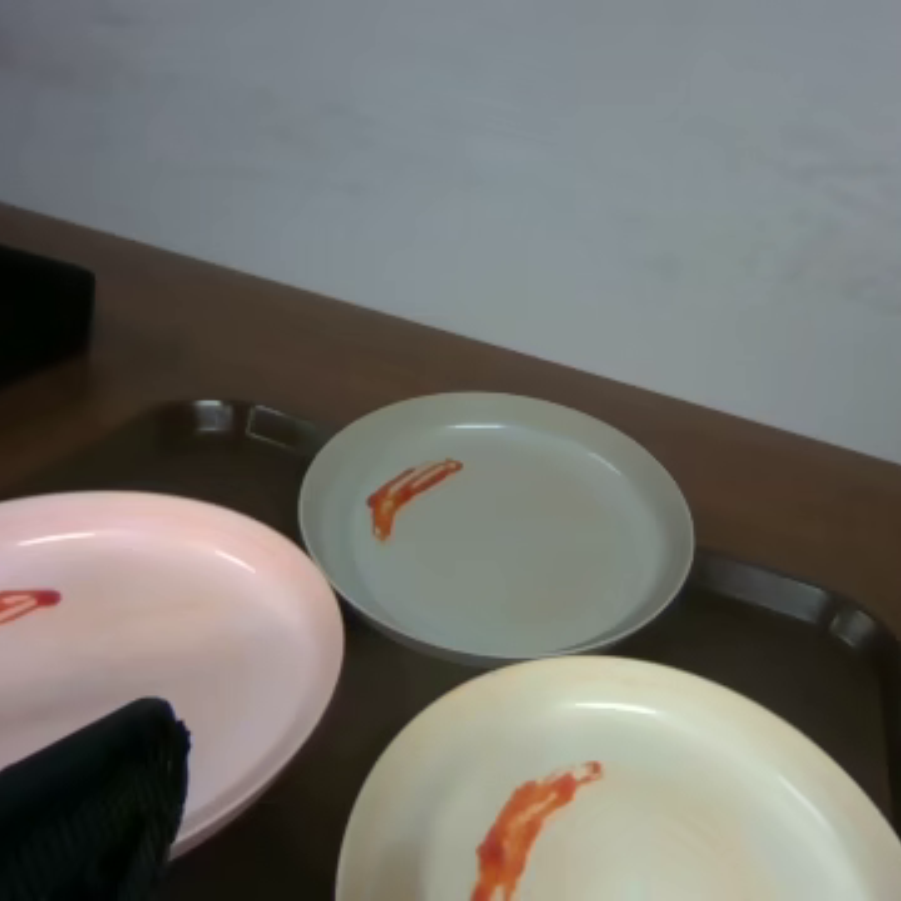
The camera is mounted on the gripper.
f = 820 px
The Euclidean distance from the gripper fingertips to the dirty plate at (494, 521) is 32 cm.
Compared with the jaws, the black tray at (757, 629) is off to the right.
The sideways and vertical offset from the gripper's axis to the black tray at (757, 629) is 9 cm to the right and 18 cm down.
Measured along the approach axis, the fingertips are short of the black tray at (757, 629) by 26 cm.
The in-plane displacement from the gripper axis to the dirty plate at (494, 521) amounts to 4 cm to the left and 14 cm down.
